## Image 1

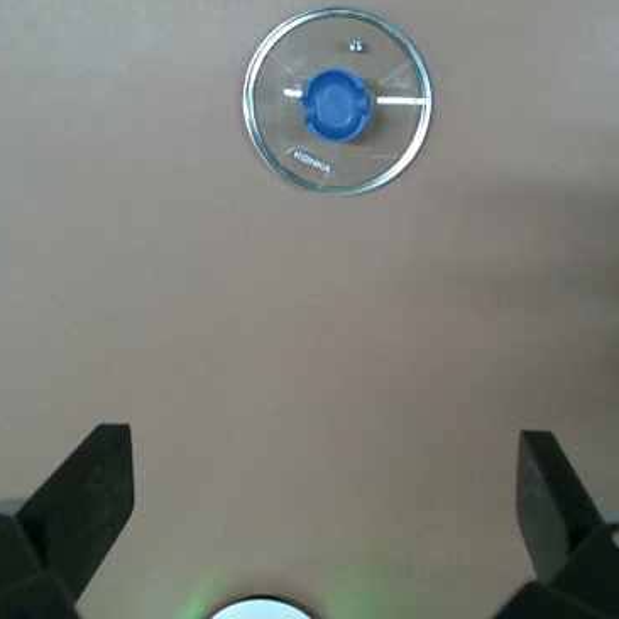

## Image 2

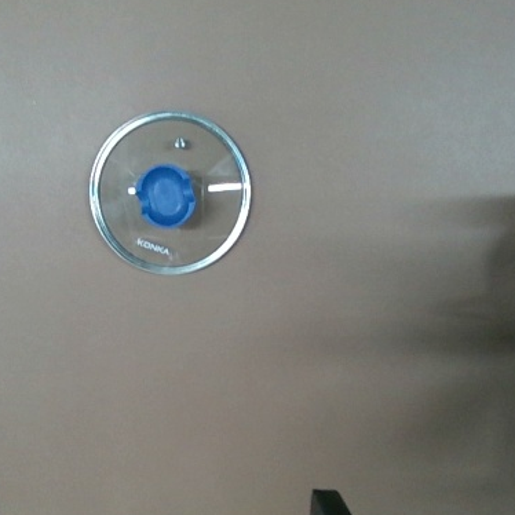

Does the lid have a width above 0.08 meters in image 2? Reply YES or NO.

YES

